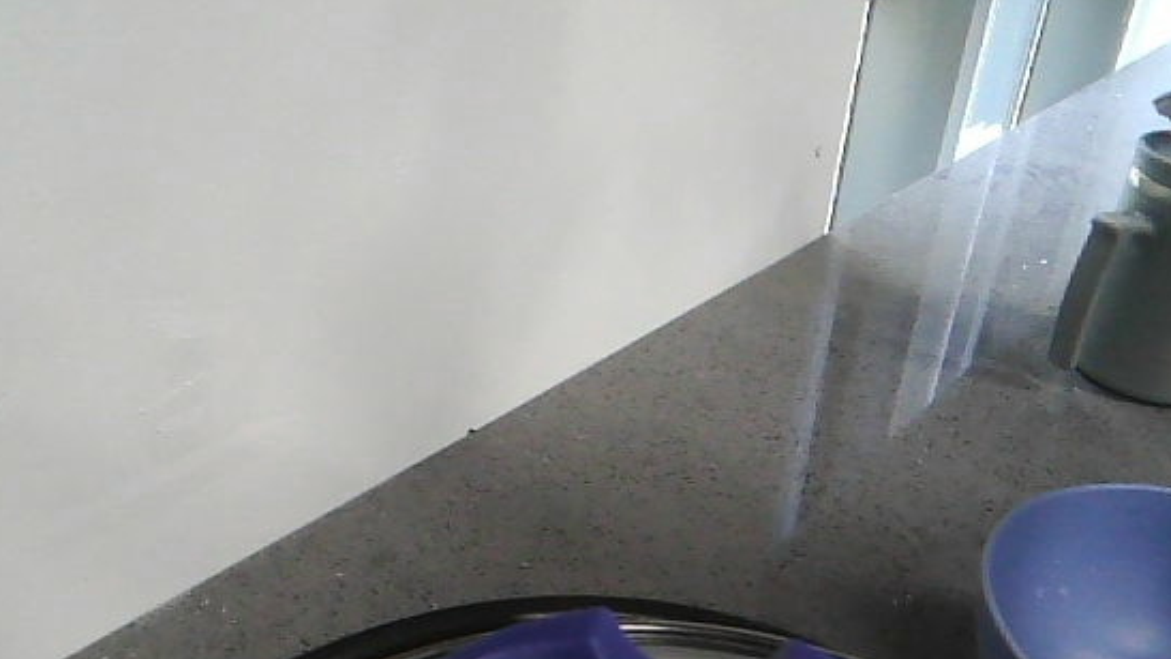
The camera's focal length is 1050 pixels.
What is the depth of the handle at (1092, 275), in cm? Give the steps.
Actual size ~ 7.8 cm
Edge pixels: (1049, 348), (1131, 212)
Size in pixels = sqrt((1131 - 1049)**2 + (348 - 212)**2) = 159 px
Distance = focal length * actual size / size in pixels = 1050 * 7.8 / 159 = 51.5 cm
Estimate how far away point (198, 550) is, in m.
0.393
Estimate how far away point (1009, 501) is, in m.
0.483
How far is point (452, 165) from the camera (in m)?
0.421
